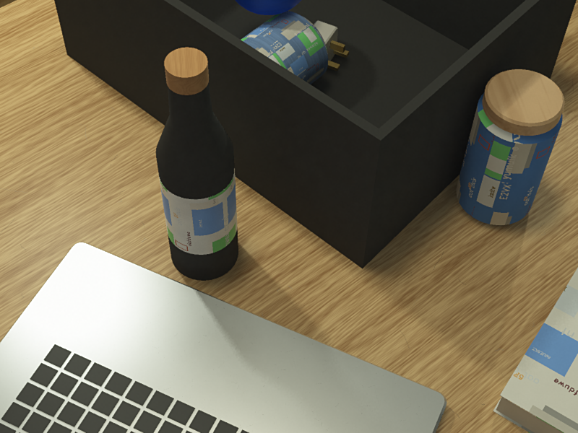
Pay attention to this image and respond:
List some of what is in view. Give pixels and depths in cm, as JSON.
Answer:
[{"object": "bottle", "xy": [196, 173], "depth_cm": 69.8}]

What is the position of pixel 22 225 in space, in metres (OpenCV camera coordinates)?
(-0.242, 0.008, 0.844)

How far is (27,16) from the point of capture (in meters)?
1.014

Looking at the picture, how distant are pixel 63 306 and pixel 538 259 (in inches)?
16.39

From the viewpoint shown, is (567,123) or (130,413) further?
(567,123)

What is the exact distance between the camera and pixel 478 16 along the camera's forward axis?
94.9 cm

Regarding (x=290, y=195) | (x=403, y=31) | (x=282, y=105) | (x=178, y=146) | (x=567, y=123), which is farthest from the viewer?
(x=403, y=31)

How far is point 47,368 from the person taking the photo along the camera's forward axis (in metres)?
0.743

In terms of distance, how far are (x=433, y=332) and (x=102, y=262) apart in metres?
0.289

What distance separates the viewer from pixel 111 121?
92.2 centimetres

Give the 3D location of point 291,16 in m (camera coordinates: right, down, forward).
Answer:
(0.002, -0.193, 0.902)

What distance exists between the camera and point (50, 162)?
890mm

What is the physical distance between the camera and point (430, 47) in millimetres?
990

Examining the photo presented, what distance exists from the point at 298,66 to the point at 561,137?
269mm

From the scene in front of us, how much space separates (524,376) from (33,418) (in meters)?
0.383

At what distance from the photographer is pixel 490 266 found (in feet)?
2.707

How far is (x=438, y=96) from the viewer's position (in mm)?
728

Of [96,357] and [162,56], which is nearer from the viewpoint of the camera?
[96,357]
